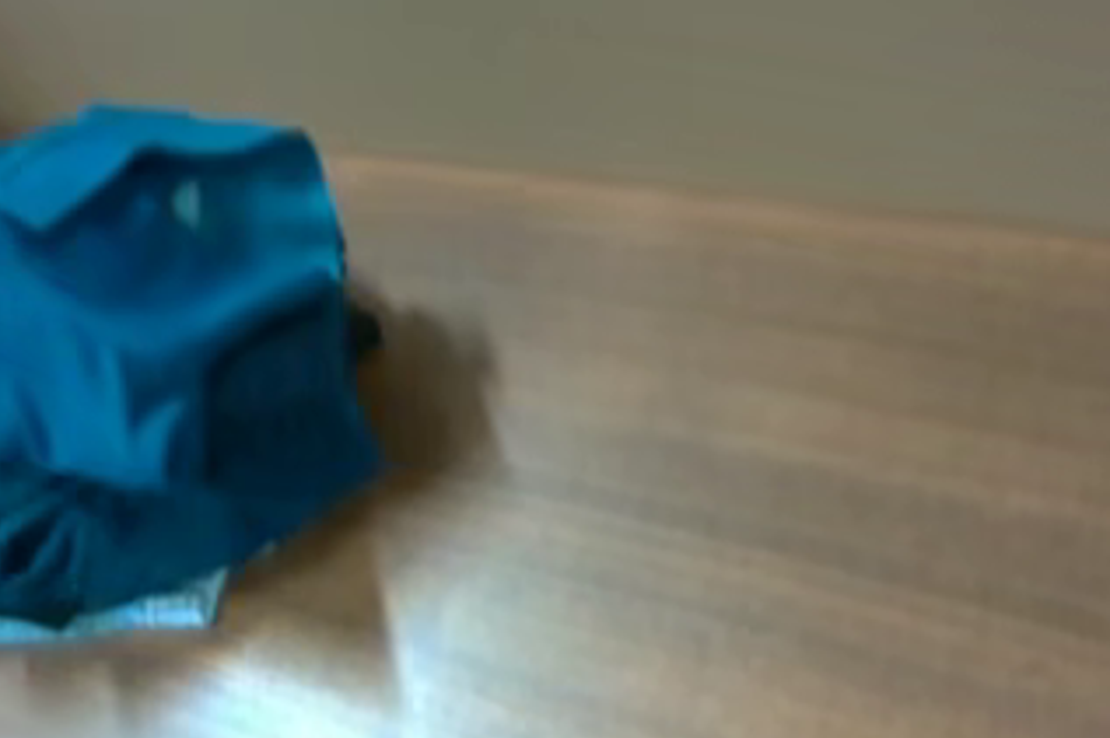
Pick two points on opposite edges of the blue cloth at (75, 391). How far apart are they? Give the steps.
Real size ≈ 23.0 cm
Opposite edges: (34, 135), (108, 594)
Size in pixels = √((108 − 34)² + (594 − 135)²) = 465 px
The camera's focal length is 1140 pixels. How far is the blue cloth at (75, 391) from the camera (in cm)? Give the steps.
Distance = focal length × real size ÷ size in pixels = 1140 × 23.0 ÷ 465 = 56.4 cm
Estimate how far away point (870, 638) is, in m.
0.490
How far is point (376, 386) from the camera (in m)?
0.667
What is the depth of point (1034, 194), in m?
0.590
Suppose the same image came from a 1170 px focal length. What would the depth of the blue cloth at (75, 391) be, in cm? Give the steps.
Distance = focal length × real size ÷ size in pixels = 1170 × 23.0 ÷ 465 = 57.9 cm
